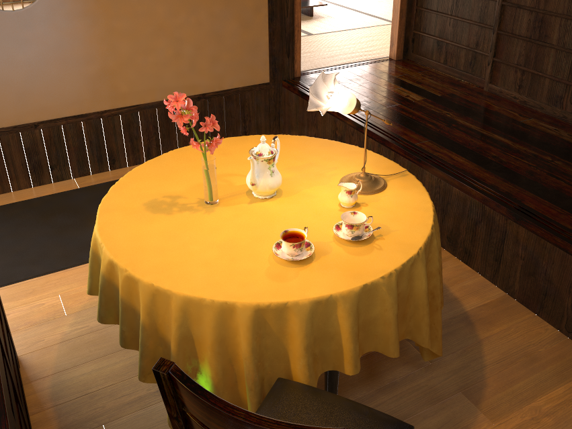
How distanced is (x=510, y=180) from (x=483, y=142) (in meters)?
0.49

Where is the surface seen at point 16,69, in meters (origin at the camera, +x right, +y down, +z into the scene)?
(-1.63, -0.88, 3.58)

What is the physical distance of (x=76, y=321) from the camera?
9.18ft

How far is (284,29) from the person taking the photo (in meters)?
4.31

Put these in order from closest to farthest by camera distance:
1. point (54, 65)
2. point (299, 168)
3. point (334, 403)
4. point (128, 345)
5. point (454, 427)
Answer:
point (334, 403) < point (128, 345) < point (454, 427) < point (299, 168) < point (54, 65)

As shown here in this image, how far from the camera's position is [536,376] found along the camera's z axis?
97.6 inches

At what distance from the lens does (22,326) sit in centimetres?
277

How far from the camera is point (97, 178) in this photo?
4.07m

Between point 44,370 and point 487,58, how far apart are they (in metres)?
3.48

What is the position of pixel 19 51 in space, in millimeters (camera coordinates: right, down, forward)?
(-1591, -977, 3547)

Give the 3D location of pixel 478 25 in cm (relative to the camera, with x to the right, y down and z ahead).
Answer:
(139, -136, 420)

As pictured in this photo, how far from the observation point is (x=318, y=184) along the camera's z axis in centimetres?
247

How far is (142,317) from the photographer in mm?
1953

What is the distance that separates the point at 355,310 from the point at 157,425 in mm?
949

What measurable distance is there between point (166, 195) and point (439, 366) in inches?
52.8

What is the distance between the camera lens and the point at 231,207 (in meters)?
2.31

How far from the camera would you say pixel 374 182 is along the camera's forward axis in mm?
2437

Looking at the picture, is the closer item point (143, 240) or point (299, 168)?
point (143, 240)

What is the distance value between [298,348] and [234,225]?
0.55m

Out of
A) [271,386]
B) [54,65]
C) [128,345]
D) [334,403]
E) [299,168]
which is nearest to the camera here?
[334,403]

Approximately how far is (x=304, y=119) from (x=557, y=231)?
7.08 ft

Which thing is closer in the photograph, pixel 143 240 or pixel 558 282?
pixel 143 240
